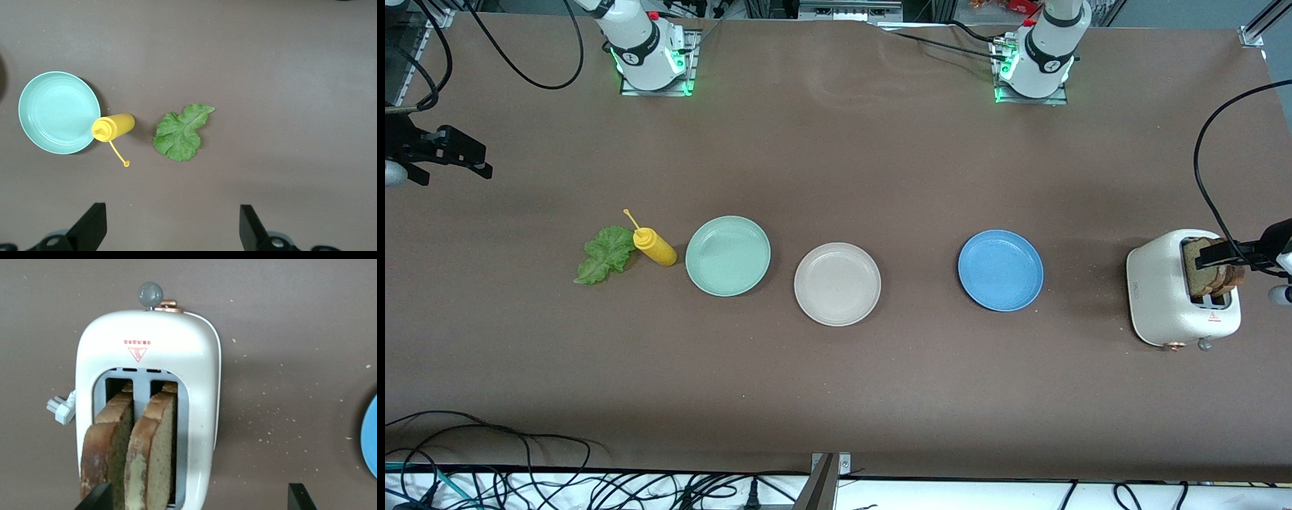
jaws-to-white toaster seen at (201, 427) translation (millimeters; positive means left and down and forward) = 8, -6, 111
